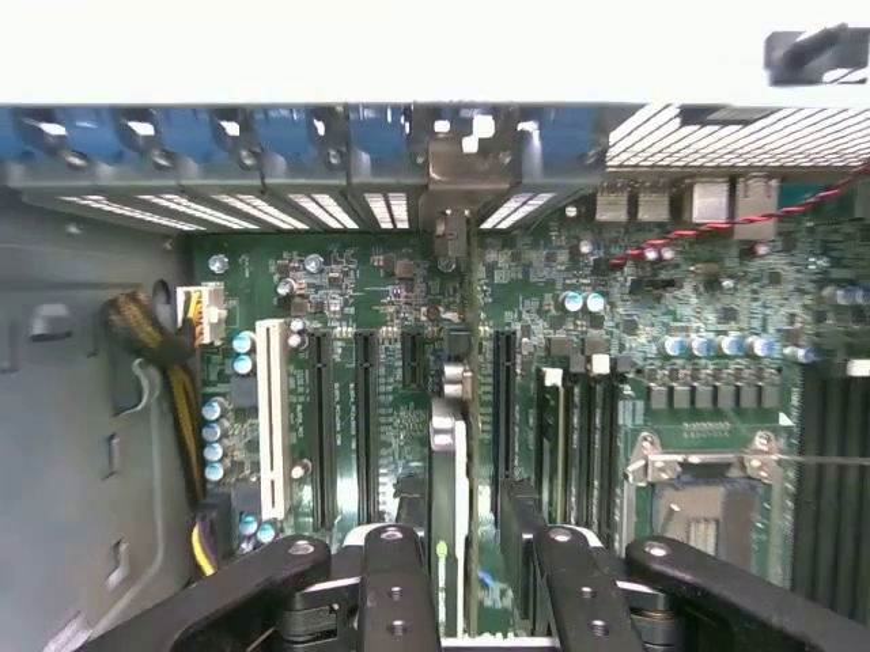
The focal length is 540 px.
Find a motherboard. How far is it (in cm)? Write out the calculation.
Pixel: (639, 360)
Edge pixels: (204, 449), (804, 390)
Size in the image = sqrt((804 - 204)^2 + (449 - 390)^2) = 603 px
Real size ≈ 27.4 cm
Distance = focal length * real size / size in the image = 540 * 27.4 / 603 = 24.5 cm
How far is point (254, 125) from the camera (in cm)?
12.1
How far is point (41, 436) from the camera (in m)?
0.148
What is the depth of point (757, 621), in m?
0.078
